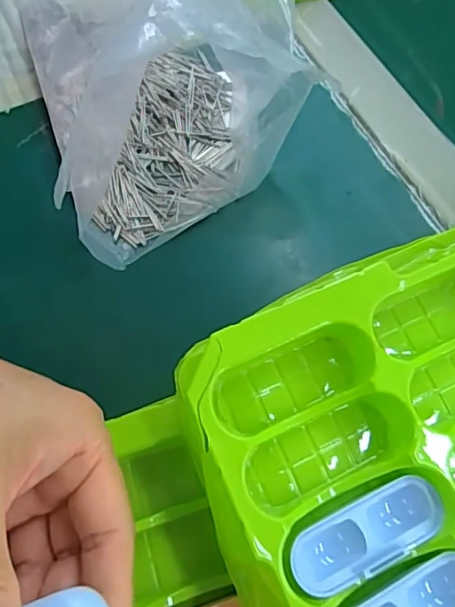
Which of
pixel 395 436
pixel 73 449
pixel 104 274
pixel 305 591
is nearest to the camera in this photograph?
pixel 73 449

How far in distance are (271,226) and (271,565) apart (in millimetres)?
173

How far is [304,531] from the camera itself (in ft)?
0.72

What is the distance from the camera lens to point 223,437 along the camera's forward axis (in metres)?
0.22

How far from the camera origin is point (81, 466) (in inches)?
7.66

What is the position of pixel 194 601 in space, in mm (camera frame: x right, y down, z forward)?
(-14, 125, 244)

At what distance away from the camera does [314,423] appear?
0.24m

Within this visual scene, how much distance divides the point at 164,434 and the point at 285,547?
0.07m

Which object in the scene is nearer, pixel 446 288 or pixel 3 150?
pixel 446 288

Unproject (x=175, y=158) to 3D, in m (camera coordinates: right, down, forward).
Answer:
(-0.031, -0.088, 0.317)

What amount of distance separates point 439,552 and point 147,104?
0.896 feet

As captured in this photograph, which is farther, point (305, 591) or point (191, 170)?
point (191, 170)

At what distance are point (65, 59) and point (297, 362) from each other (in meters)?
0.23

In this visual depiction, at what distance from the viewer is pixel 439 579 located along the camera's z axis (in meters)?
0.23

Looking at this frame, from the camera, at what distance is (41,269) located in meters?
0.30

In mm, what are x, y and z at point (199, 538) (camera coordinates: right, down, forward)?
(-13, 103, 253)

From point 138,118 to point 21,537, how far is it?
0.745 ft

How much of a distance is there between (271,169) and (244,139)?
0.03m

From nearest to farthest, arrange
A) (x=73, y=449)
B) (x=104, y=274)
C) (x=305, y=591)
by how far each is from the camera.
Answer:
(x=73, y=449) < (x=305, y=591) < (x=104, y=274)

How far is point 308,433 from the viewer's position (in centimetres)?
24.4

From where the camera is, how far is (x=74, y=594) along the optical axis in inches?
6.74

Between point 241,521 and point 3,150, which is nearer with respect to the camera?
point 241,521

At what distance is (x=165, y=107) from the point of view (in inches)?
12.77
